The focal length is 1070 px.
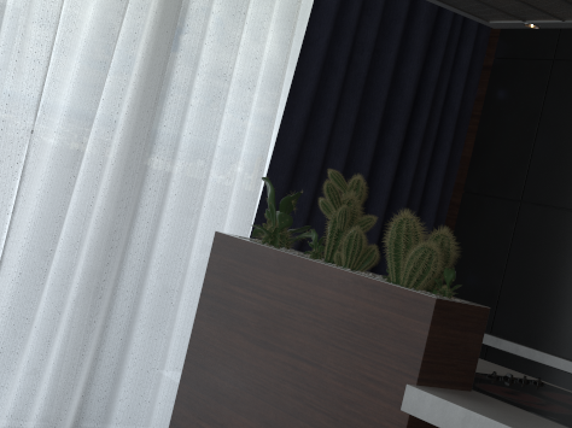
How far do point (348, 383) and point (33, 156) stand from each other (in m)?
1.59

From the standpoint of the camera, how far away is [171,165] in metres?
3.97

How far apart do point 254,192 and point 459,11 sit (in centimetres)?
121

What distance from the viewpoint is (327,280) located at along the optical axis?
9.06 feet

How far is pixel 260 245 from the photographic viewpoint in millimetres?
3053

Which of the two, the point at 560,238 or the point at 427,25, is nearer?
the point at 560,238

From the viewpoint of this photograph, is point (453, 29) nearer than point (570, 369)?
No

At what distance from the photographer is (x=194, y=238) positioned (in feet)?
13.4

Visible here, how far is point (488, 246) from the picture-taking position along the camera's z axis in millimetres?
4433

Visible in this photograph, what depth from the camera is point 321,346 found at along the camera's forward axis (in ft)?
8.96

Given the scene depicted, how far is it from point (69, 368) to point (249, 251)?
1.10 metres

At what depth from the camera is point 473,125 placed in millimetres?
4653

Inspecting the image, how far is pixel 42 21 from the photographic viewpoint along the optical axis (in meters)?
3.64

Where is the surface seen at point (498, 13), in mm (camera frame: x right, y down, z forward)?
(647, -609, 3193)

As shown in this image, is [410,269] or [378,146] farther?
[378,146]

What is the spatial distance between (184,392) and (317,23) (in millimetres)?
1638

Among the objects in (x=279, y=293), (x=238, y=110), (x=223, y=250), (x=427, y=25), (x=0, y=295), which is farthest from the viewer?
(x=427, y=25)

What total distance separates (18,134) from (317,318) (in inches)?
56.2

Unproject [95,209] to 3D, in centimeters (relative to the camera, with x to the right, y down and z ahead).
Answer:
(-68, -2, 388)

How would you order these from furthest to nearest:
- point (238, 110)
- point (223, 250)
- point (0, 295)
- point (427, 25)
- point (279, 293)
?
point (427, 25), point (238, 110), point (0, 295), point (223, 250), point (279, 293)

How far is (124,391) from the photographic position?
13.2ft

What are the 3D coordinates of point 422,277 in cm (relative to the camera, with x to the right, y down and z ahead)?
(33, 15, 254)

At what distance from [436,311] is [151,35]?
1.91m
